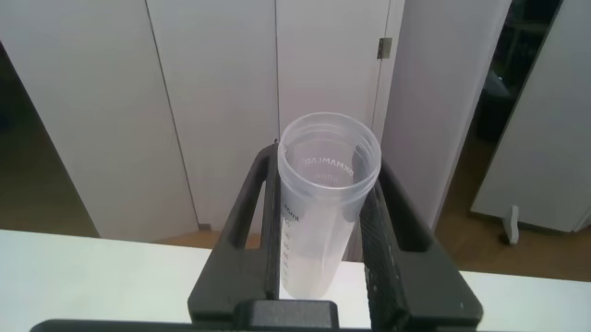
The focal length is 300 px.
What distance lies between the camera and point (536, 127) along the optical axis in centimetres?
111.5

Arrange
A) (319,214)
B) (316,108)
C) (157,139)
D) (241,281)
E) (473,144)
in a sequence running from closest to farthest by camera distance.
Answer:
1. (241,281)
2. (319,214)
3. (316,108)
4. (157,139)
5. (473,144)

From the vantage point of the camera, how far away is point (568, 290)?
0.345 meters

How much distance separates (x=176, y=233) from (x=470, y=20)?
54.12 inches

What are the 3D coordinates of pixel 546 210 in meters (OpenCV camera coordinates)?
(1.084, 0.178, 1.269)

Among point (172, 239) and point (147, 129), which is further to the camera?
point (172, 239)

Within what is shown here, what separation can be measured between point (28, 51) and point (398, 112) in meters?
1.140

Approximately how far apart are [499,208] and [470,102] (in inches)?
31.77

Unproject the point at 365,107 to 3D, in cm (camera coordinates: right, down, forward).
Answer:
(17.5, -15.0, 72.8)

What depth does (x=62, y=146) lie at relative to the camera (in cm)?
106.0

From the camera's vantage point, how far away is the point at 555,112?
106.6 centimetres

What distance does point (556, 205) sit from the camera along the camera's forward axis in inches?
48.85

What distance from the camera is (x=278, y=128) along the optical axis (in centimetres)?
108.8

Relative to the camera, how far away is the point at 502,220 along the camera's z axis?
136.8 cm

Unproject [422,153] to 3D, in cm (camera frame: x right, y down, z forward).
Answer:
(40.7, -4.9, 94.2)

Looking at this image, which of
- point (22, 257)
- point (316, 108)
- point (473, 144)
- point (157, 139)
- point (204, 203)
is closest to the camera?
point (22, 257)

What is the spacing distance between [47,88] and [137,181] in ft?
1.417

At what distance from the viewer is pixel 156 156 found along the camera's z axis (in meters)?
1.171

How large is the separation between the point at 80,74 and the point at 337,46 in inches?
32.28

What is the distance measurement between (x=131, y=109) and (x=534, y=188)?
1618mm

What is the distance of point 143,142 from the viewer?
112.7cm

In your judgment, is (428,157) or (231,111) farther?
(231,111)
